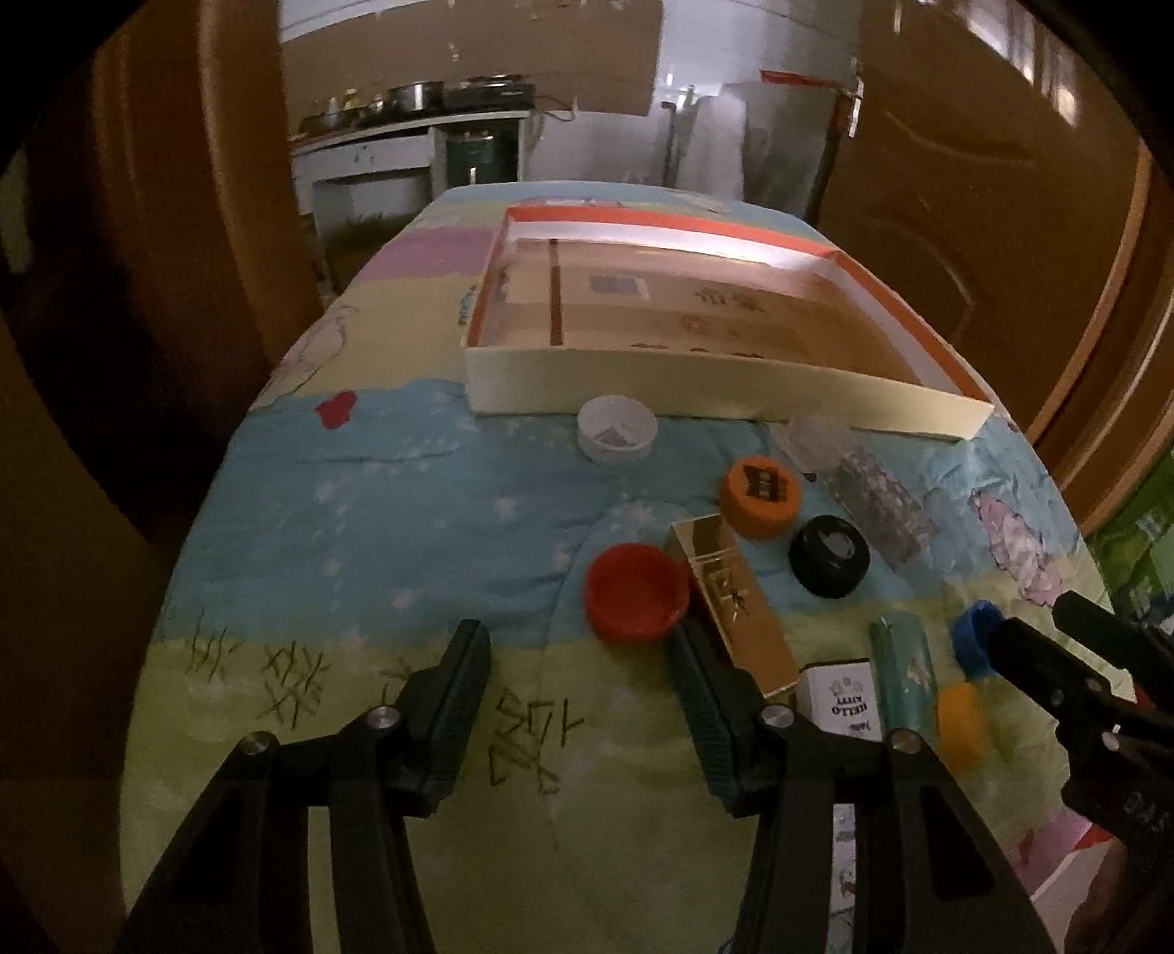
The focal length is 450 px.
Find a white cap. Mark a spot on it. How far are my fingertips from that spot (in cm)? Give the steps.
Where the fingertips would meet: pixel (581, 629), depth ≈ 13.1 cm
White cap: pixel (617, 428), depth ≈ 17.0 cm
Ahead = object depth - fingertip depth = 17.0 - 13.1 = 3.9 cm
Right of the fingertips ≈ 1.4 cm
Down from the fingertips ≈ -6.7 cm
Distance = √(ahead² + right² + down²) = √(3.9² + 1.4² + (-6.7)²) = 7.9 cm
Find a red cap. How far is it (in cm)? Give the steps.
Position in the image: (637, 594)
Opposite edges: (585, 592), (688, 592)
Span in the image = 688 - 585 = 103 px
Actual span ≈ 2.9 cm
Distance from the camera = focal length · actual span / span in the image = 450 · 2.9 / 103 = 12.7 cm
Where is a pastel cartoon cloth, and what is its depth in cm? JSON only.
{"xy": [368, 514], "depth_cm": 14.7}
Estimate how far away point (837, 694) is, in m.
0.108
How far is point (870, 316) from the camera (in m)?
0.284
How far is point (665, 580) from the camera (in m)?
0.129
